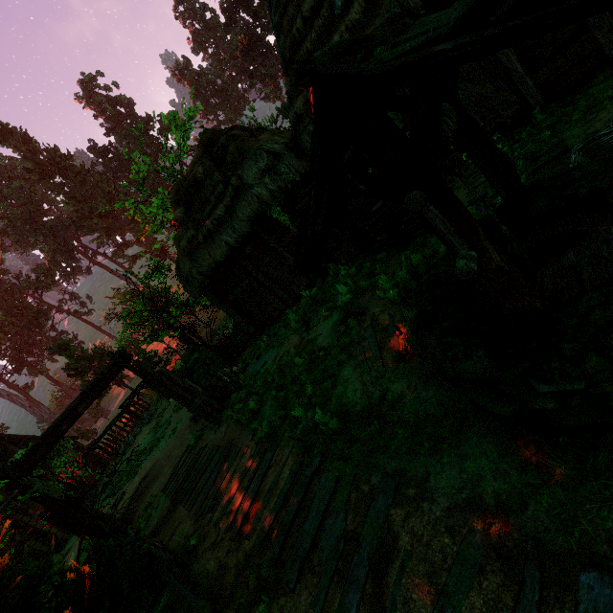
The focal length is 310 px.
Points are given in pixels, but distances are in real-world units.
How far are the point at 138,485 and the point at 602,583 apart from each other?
14181 millimetres

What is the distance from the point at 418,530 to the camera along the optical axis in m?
2.76

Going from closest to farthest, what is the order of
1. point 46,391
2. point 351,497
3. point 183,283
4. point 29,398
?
point 351,497, point 183,283, point 29,398, point 46,391

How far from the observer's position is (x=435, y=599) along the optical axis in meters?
2.33

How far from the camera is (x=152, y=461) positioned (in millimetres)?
12750

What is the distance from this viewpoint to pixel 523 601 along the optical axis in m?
1.95

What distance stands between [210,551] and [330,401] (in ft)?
10.3

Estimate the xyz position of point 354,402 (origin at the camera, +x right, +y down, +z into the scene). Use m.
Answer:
(0.74, 1.46, 4.66)

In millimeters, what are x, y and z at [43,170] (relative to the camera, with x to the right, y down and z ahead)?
(-37797, -19484, 44062)

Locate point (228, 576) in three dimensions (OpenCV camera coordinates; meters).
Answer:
(-1.09, 3.78, 4.30)

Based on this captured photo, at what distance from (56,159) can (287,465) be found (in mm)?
55577

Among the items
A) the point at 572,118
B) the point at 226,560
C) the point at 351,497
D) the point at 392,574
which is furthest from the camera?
the point at 572,118

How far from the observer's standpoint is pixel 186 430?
39.2 feet

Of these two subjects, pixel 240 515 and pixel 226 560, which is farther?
pixel 240 515

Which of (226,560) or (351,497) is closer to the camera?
(351,497)

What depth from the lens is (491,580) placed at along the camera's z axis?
2.15 m

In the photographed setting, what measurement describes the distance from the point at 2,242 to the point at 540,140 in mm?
67836

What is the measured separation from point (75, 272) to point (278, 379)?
6042 cm

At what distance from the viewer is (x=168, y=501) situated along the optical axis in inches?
326

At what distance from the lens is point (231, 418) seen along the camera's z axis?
8023mm

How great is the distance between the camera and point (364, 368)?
16.6 ft

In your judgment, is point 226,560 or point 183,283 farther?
point 183,283

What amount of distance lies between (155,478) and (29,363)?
149 feet
